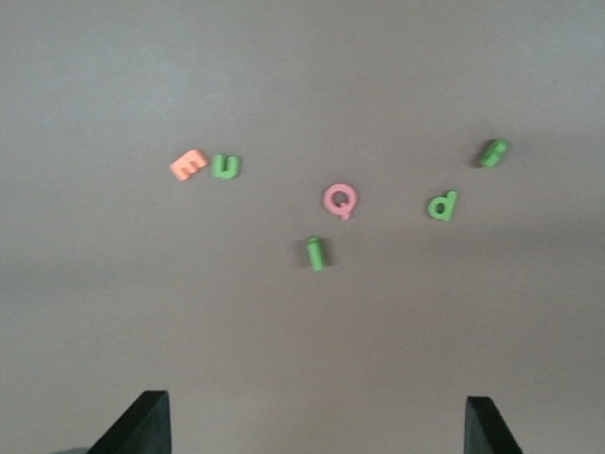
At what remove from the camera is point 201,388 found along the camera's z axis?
1.952 ft

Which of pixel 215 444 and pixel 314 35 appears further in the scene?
pixel 215 444

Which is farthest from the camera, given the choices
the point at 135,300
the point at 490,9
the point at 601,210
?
the point at 135,300

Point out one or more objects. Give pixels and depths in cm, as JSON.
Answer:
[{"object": "green letters", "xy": [443, 204], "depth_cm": 52.6}]

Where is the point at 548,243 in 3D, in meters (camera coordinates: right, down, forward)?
(0.271, 0.018, 0.528)

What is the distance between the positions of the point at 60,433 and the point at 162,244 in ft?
0.89

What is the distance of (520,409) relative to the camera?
1.878ft

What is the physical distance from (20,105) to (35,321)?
23.5 cm

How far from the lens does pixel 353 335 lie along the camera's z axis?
1.861 feet

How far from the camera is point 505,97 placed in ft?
1.64

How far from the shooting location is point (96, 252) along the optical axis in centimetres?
56.7

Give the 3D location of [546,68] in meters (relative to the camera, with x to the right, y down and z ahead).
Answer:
(0.248, -0.162, 0.490)

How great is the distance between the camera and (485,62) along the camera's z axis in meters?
0.49

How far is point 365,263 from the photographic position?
54.8 cm

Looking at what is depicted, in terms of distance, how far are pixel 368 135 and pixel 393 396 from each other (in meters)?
0.30

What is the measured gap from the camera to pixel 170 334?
58.3 centimetres

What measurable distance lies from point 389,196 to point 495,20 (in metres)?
0.21

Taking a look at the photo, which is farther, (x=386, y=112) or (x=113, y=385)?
(x=113, y=385)
